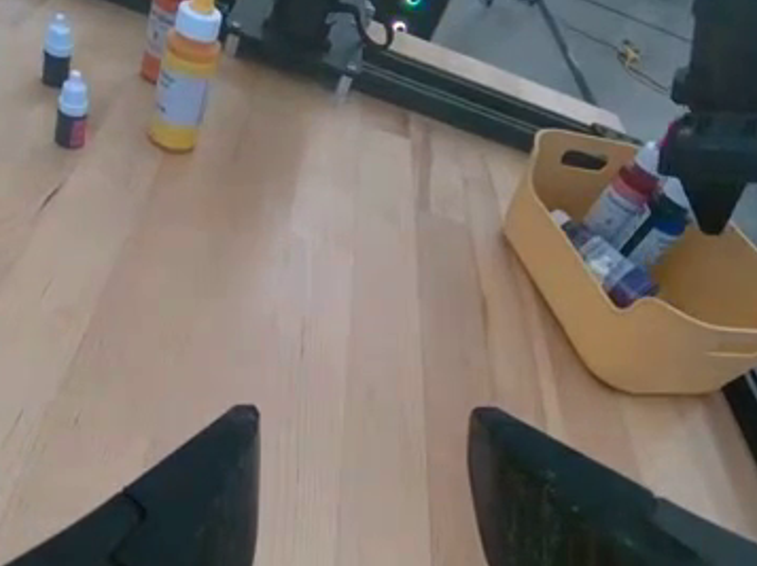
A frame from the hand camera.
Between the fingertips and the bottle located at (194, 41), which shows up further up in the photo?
the bottle located at (194, 41)
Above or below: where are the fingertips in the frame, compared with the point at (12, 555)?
above
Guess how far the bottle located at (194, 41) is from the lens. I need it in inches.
16.4 inches
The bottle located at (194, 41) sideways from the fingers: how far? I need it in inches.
left by 2.8 inches
